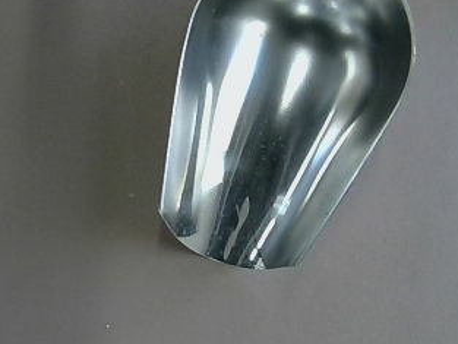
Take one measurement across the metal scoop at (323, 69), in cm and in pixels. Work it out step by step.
Real size ≈ 9.8 cm
Edge pixels: (188, 30), (403, 92)
Apparent size = √((403 - 188)² + (92 - 30)²) = 224 px
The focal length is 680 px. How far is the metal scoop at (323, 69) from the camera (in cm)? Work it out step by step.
Distance = focal length × real size / apparent size = 680 × 9.8 / 224 = 29.8 cm
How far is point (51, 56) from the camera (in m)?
0.327
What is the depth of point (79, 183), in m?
0.326
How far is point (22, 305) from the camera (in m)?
0.324
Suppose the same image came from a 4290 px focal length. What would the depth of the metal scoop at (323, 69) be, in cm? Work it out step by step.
Distance = focal length × real size / apparent size = 4290 × 9.8 / 224 = 187.7 cm
